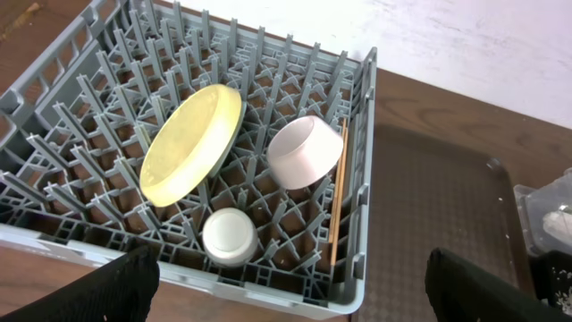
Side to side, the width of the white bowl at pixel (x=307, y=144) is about 10 centimeters.
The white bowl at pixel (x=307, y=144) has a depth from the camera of 38 centimeters.
